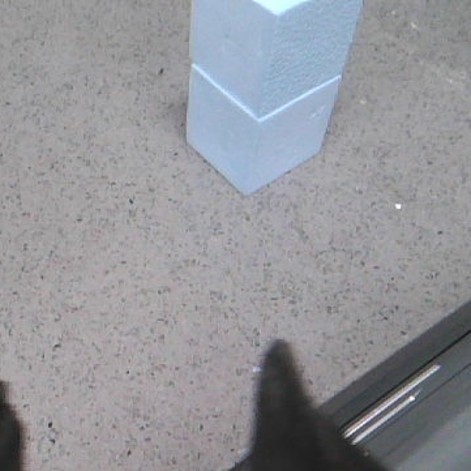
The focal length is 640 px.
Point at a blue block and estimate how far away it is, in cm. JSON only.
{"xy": [253, 149], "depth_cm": 34.8}
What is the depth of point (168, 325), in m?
0.333
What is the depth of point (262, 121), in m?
0.333
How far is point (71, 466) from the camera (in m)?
0.294
